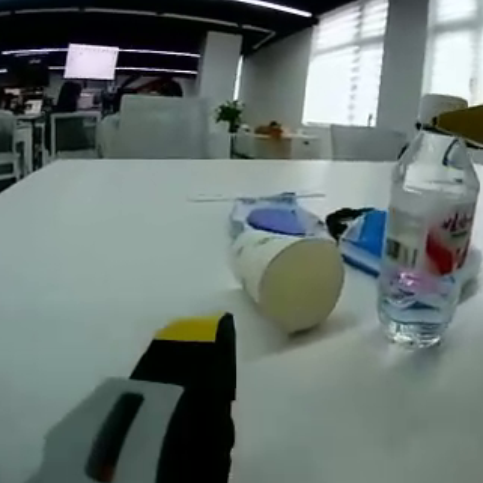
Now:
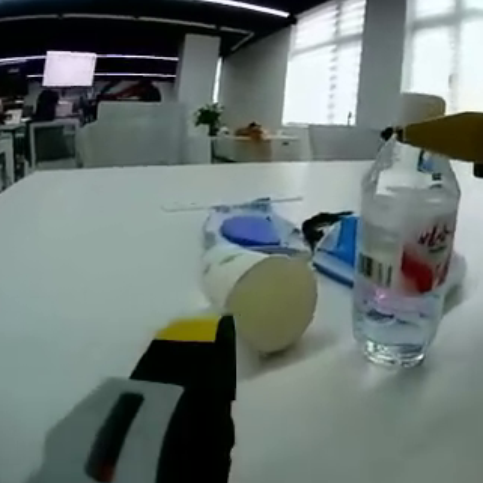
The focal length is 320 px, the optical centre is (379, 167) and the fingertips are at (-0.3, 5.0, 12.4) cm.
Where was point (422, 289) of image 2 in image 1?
[442, 271]
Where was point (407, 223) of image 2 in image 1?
[431, 210]
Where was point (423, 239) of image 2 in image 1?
[446, 225]
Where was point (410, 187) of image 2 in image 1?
[434, 179]
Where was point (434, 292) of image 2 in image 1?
[453, 276]
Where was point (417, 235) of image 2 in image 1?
[441, 220]
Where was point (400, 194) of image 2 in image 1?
[426, 186]
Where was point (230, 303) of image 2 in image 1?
[264, 282]
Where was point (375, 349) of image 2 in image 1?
[397, 329]
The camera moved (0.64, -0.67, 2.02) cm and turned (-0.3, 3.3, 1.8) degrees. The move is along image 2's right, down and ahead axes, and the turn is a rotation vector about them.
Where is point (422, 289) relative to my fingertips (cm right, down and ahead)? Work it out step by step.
In image 1: (442, 271)
Lens distortion: small
Without the rotation = (442, 271) rotated by (0.3, -3.3, -1.8) degrees = (426, 266)
Shift in y = 266 - 289 = -23 px
Pixels from centre = 266 - 167 = 99 px
Depth = (focal length * move down - pixels from centre * move ahead) / shift = (320 * (-0.67) - 99 * 2.02) / (-23) = (-214.4 - 199.98) / (-23) = -414.38 / (-23) = 18.0 cm
Right of the camera ~ 2.5 cm
Down from the camera ~ 7.3 cm
From the fingertips = (right, down, depth) - fingertips = (2.5, 7.3, 18.0) - (-0.3, 5.0, 12.4) = (2.8, 2.3, 5.6) cm
Between the fingers? no
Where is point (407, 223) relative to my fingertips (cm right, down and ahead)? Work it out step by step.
In image 1: (431, 210)
Lens distortion: small
Without the rotation = (431, 210) rotated by (0.3, -3.3, -1.8) degrees = (413, 207)
Shift in y = 207 - 223 = -16 px
Pixels from centre = 207 - 167 = 40 px
Depth = (focal length * move down - pixels from centre * move ahead) / shift = (320 * (-0.67) - 40 * 2.02) / (-16) = (-214.4 - 80.8) / (-16) = -295.2 / (-16) = 18.4 cm
Right of the camera = (x - centre x) * depth / focal length = (407 - 379) * 18.4 / 320 = 1.6 cm
Down from the camera = (y - centre y) * depth / focal length = (223 - 167) * 18.4 / 320 = 3.2 cm
From the fingertips = (right, down, depth) - fingertips = (1.6, 3.2, 18.4) - (-0.3, 5.0, 12.4) = (1.9, -1.8, 6.0) cm
Between the fingers? no
